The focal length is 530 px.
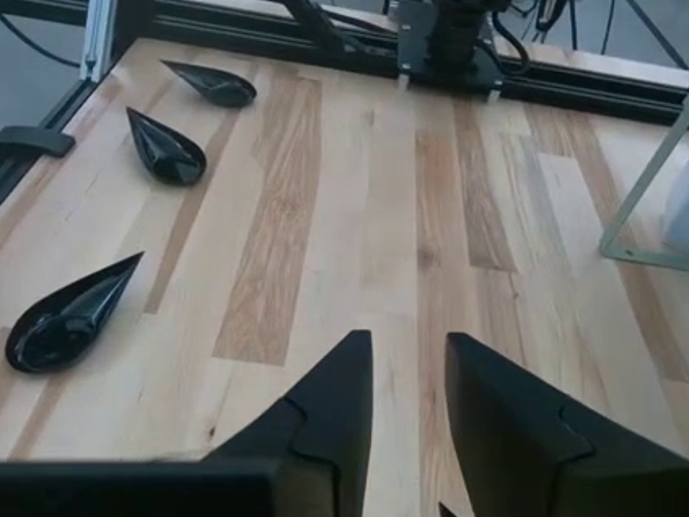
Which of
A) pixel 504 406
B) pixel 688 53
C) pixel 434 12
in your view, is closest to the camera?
pixel 504 406

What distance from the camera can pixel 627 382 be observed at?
361mm

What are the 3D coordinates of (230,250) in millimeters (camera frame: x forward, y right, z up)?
(404, -86, 6)

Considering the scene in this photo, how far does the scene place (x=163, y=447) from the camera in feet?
0.96

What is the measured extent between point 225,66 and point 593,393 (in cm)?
49.9

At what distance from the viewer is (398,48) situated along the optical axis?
0.63 metres

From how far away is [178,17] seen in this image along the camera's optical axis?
0.64 metres

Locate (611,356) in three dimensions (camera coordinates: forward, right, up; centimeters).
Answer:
(37.6, 19.4, -7.1)

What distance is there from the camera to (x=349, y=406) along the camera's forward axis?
0.07 metres

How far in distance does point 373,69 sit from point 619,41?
2671 millimetres

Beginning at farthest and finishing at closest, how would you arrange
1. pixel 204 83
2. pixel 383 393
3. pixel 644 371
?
pixel 204 83
pixel 644 371
pixel 383 393

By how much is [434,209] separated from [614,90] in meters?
0.36

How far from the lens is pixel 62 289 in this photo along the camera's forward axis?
340 millimetres

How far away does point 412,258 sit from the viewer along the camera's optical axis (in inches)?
16.60

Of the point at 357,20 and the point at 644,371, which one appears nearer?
the point at 644,371

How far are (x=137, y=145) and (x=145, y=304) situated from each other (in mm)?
165

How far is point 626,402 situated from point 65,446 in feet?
1.14

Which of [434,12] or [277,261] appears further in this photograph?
[434,12]

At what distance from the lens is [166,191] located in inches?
17.36

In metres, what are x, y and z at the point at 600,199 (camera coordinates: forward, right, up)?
(0.509, 0.250, 0.057)

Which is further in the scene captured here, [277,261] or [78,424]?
[277,261]

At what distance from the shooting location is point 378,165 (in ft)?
1.65

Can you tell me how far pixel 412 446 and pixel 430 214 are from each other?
8.49 inches
